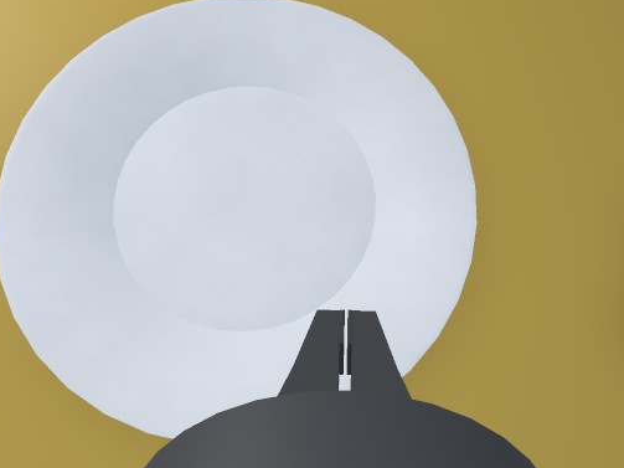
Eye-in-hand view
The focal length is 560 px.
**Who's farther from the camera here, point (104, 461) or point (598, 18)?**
point (598, 18)

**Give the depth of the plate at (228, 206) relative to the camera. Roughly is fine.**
approx. 292 mm

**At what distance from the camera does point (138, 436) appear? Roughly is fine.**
approx. 264 mm

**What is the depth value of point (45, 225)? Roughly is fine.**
approx. 278 mm

